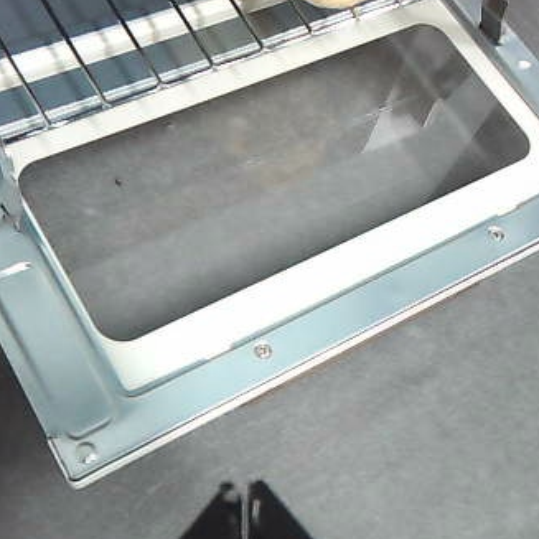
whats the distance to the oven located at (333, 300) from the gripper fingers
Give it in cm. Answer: about 18.0 cm
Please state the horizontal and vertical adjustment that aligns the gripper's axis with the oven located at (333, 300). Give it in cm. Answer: right 3.4 cm; down 2.3 cm
